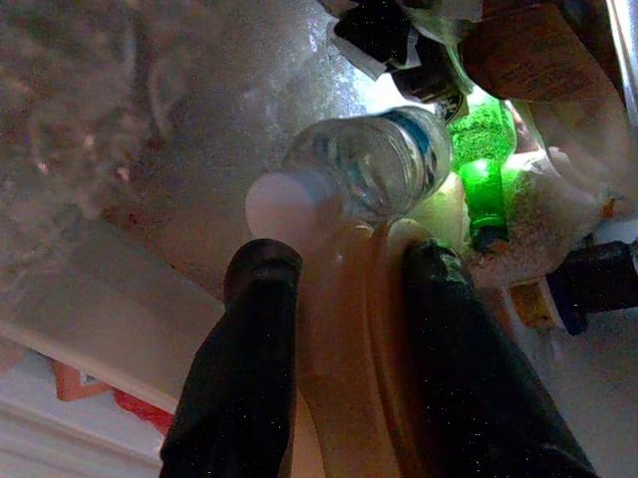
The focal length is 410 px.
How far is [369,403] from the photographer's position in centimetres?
6.8

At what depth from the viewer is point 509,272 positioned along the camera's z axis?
33.0 cm

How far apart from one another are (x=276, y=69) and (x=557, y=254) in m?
0.270

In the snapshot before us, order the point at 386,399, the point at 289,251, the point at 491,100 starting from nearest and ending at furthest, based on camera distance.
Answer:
the point at 386,399, the point at 289,251, the point at 491,100

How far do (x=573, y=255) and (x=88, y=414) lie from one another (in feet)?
1.523

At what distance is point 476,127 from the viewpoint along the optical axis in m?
0.318

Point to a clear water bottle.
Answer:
(369, 160)

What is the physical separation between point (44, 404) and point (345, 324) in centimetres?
33.6

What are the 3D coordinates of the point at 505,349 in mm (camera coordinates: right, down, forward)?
(28, 17, 61)

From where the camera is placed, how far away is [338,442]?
73 millimetres

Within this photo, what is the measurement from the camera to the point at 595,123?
0.878 feet

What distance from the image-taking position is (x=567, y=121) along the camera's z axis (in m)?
0.275

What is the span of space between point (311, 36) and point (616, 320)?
0.393m

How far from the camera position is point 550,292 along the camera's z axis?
1.252 feet

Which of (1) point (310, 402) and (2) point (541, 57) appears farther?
(2) point (541, 57)

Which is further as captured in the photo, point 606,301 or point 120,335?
point 606,301

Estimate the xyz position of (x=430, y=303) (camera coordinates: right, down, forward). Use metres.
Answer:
(0.019, 0.011, 0.071)

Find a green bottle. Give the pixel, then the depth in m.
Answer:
[485, 160], 0.327 m

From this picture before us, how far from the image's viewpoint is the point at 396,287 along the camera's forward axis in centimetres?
8.2
